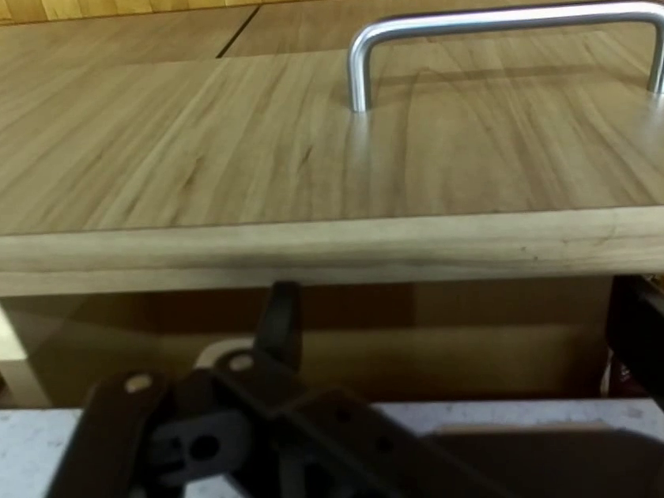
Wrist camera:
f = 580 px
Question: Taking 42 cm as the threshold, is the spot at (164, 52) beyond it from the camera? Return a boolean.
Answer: True

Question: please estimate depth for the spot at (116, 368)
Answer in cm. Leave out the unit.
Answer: 26.6

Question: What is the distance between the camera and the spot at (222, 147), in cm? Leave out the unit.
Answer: 18.8

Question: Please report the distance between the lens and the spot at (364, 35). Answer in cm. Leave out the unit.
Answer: 18.5

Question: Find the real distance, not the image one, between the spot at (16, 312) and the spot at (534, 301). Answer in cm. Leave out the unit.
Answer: 22.5

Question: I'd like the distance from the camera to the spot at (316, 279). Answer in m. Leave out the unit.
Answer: 0.153

